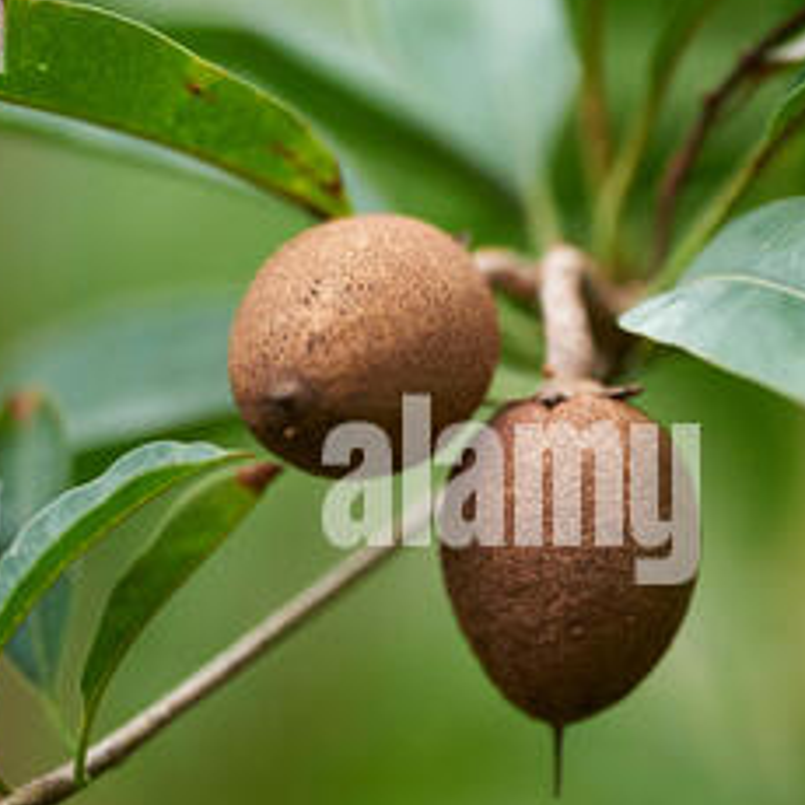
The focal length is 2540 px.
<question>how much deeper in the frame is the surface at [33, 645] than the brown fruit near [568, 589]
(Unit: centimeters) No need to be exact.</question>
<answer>10 centimeters</answer>
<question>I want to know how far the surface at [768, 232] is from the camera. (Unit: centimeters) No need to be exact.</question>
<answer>43 centimeters</answer>
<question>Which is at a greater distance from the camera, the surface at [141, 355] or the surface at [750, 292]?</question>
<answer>the surface at [141, 355]</answer>
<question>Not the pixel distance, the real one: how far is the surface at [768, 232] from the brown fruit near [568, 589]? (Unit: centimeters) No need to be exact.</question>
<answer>7 centimeters</answer>
